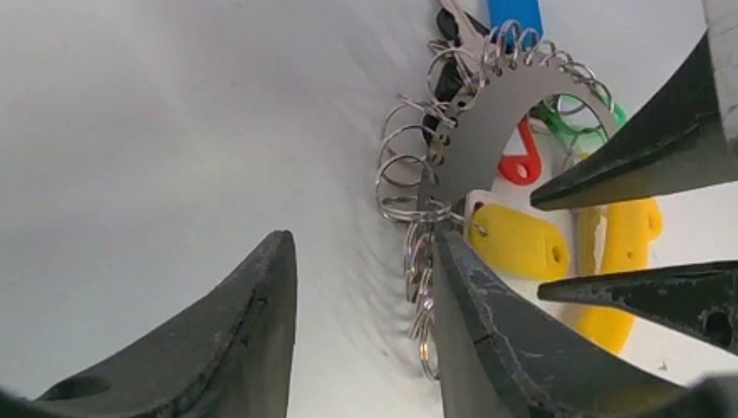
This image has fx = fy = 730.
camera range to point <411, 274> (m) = 0.231
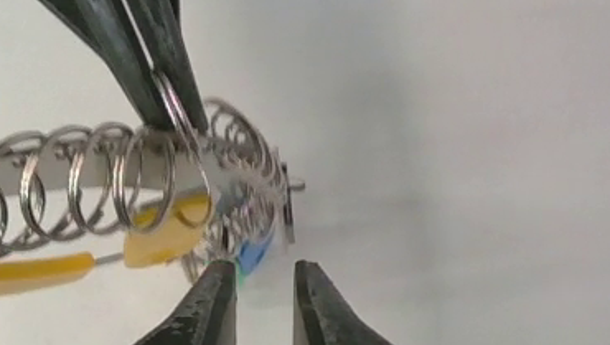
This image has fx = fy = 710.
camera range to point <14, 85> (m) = 0.346
